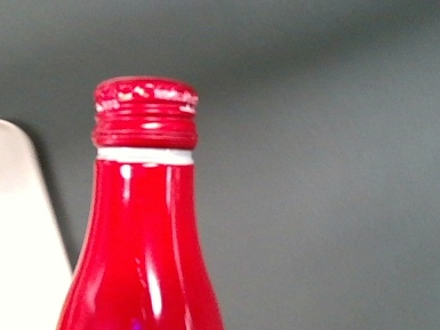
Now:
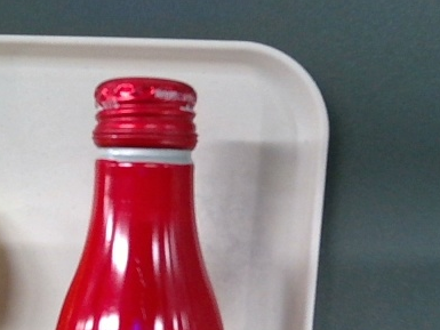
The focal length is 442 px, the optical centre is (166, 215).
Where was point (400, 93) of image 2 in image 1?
[64, 118]
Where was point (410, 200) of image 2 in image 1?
[83, 162]
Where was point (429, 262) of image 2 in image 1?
hidden
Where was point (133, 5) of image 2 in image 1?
out of view
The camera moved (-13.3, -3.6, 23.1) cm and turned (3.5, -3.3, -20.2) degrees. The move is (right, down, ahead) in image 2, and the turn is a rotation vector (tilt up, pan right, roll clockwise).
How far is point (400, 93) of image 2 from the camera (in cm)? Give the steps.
In image 1: (64, 118)
Lens distortion: small
Without the rotation = (64, 118) rotated by (-3.5, 3.3, 20.2) degrees = (125, 122)
Disparity in x = 125 - 400 = -275 px
Pixels from centre = 125 - 166 = -41 px
Depth = (focal length × move right - pixels from centre × move ahead) / disparity = (442 × (-13.3) - (-41) × 23.1) / (-275) = (-5878.6 - (-947.1)) / (-275) = -4931.5 / (-275) = 17.9 cm
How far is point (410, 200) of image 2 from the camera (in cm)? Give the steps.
In image 1: (83, 162)
Lens distortion: small
Without the rotation = (83, 162) rotated by (-3.5, 3.3, 20.2) degrees = (127, 168)
Disparity in x = 127 - 410 = -283 px
Pixels from centre = 127 - 166 = -39 px
Depth = (focal length × move right - pixels from centre × move ahead) / disparity = (442 × (-13.3) - (-39) × 23.1) / (-283) = (-5878.6 - (-900.9)) / (-283) = -4977.7 / (-283) = 17.6 cm
